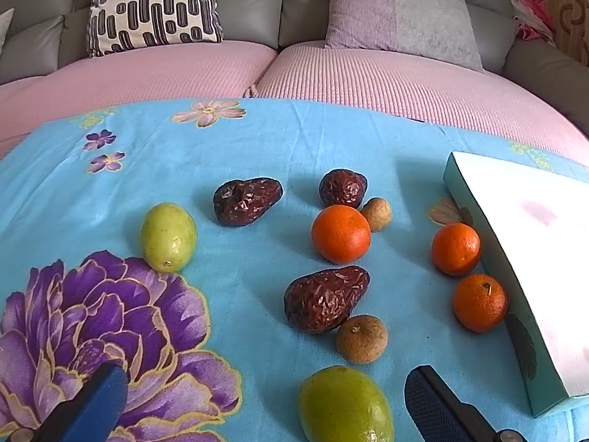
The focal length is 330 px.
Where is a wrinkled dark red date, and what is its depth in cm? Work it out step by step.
Pixel: (241, 201)
Edges: (246, 180), (250, 223)
Apparent size = sqrt((250 - 246)^2 + (223 - 180)^2) = 43 px
True size: about 3.1 cm
Distance = focal length * true size / apparent size = 330 * 3.1 / 43 = 23.8 cm
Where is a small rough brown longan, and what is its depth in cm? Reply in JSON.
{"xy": [362, 339], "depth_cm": 15.4}
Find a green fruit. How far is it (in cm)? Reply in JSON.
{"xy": [346, 421], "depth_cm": 11.9}
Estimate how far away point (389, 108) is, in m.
0.412
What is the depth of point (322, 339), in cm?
17.3
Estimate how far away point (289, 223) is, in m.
0.237
